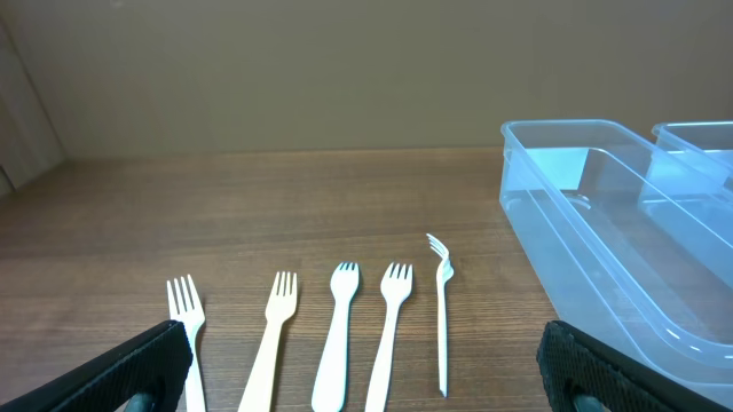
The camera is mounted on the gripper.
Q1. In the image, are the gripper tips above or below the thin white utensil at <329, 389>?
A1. Above.

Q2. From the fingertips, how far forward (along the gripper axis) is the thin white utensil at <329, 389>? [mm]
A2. 106 millimeters.

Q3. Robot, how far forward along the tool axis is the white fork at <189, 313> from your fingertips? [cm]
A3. 18.0 centimeters.

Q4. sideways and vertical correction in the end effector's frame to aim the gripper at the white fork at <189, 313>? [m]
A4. Left by 0.156 meters and down by 0.155 meters.

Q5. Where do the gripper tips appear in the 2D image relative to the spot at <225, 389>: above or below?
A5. Above.

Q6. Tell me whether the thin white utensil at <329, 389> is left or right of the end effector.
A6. Left.

